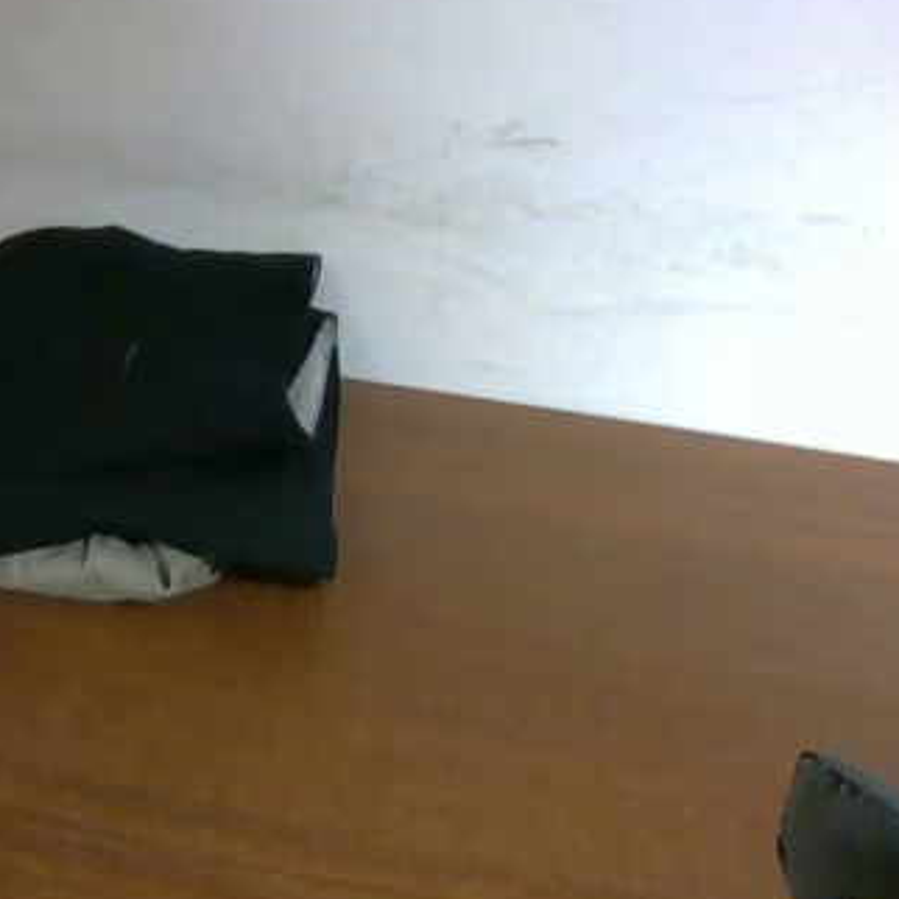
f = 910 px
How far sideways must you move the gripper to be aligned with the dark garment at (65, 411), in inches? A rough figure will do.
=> Left by 6 inches.
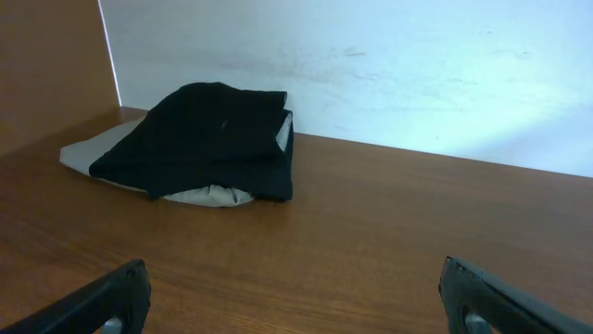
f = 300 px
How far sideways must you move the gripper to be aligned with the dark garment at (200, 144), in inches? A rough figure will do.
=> Left by 6 inches.
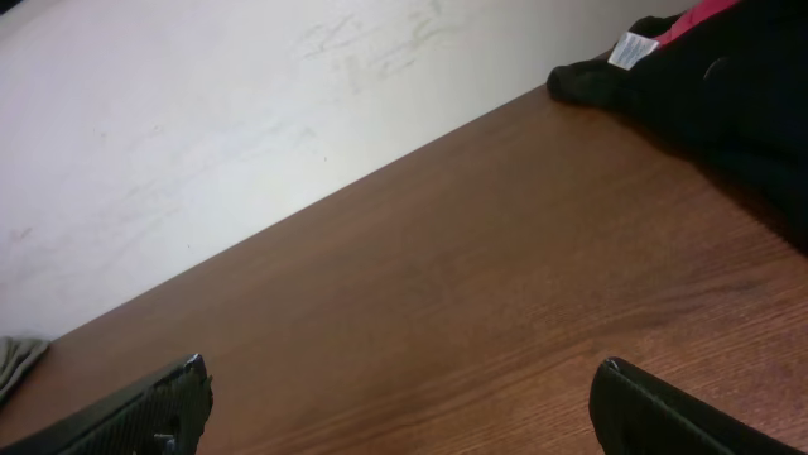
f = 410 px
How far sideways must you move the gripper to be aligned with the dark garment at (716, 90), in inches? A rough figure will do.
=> Right by 10 inches.
